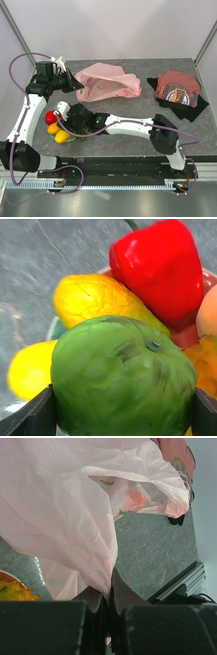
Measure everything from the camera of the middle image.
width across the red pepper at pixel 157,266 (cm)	6.4
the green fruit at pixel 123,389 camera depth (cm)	11.8
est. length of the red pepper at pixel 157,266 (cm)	10.3
